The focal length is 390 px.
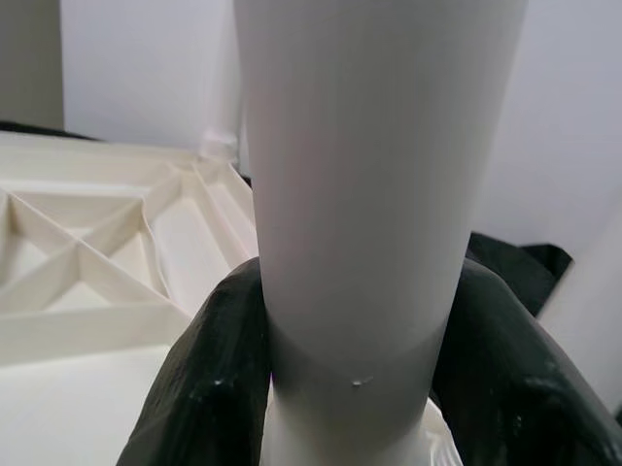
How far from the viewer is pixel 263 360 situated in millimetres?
66

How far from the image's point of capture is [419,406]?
0.246 feet

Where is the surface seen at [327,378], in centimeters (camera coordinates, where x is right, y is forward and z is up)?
(0.3, 6.5, -2.5)

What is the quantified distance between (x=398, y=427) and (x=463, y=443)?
0.045ft

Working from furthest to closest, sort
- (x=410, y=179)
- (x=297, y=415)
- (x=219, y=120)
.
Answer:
1. (x=219, y=120)
2. (x=297, y=415)
3. (x=410, y=179)

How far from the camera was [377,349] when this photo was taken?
6.1cm

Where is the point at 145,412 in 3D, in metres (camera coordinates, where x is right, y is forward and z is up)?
(-0.025, 0.060, -0.028)

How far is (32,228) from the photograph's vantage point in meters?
0.28

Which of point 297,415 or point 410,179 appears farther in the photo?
point 297,415

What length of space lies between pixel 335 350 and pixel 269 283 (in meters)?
0.01

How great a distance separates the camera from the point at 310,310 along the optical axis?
0.06m

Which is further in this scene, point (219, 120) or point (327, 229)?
point (219, 120)

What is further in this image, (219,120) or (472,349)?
(219,120)

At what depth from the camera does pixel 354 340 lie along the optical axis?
0.197 ft

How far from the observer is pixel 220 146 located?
49.1 cm

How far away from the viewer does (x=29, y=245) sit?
0.27m

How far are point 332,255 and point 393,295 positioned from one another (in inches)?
0.42

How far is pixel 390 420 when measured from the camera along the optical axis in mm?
71

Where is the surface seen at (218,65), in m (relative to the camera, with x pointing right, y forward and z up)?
(-0.111, 0.466, 0.196)

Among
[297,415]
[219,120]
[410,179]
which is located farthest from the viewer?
[219,120]

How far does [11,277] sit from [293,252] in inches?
10.14

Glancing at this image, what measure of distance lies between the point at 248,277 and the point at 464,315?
0.04 meters
